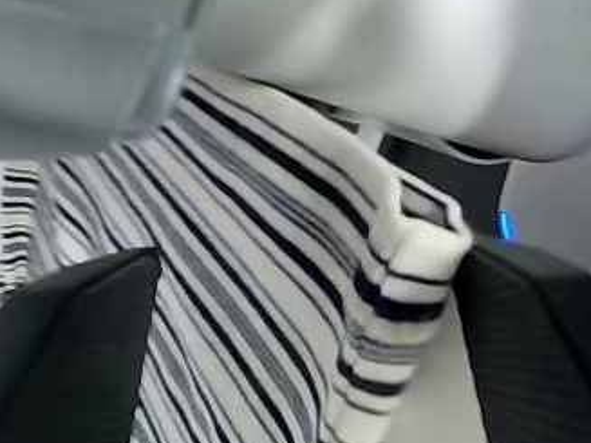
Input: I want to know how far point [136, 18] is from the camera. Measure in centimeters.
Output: 8.0
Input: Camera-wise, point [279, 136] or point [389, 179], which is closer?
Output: point [389, 179]
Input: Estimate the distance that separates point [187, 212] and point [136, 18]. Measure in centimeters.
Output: 6.4
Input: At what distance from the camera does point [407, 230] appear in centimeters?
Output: 8.2
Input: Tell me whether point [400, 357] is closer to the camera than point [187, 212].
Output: yes
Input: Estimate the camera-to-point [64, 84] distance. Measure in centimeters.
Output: 7.8
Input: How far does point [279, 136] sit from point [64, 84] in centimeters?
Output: 4.3
